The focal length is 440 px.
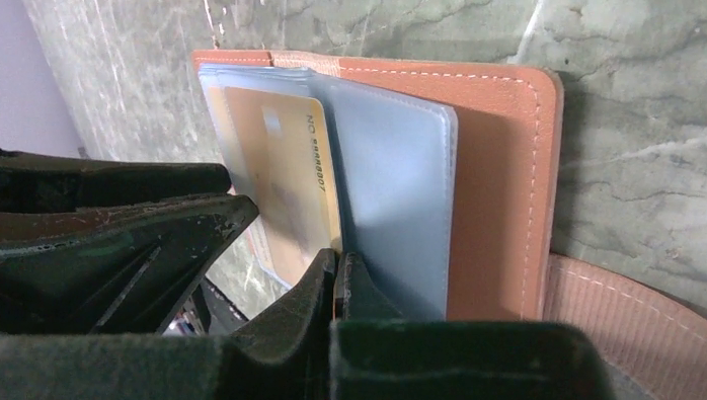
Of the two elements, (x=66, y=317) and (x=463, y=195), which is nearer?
(x=463, y=195)

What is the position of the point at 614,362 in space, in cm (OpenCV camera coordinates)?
(5.7, 3.5, 9.3)

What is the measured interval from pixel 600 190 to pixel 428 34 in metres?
0.050

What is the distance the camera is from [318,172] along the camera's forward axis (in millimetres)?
140

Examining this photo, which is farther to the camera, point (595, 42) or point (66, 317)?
point (66, 317)

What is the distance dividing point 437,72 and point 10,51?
0.638m

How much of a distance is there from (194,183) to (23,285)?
0.232ft

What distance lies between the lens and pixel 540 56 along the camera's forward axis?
82 millimetres

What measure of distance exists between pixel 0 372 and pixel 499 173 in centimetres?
8.4

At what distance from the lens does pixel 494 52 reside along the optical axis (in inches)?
3.51

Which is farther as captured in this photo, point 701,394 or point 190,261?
point 190,261

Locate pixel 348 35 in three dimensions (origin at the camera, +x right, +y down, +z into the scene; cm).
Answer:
(-0.1, -4.5, 12.0)

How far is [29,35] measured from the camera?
543 mm

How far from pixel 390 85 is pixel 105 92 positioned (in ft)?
1.153

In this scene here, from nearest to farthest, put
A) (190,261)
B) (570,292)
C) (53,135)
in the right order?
(570,292)
(190,261)
(53,135)

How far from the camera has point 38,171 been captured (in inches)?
6.00

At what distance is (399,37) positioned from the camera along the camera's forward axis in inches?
4.20

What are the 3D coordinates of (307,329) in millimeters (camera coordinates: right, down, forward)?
(-8, 24, 80)

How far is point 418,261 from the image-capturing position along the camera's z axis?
0.113 metres

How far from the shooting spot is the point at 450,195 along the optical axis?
0.318 feet

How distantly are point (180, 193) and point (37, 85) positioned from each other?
52.4 cm

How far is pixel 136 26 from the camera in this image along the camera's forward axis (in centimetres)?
24.9

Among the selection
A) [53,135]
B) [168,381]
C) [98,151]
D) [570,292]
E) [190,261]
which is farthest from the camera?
[53,135]
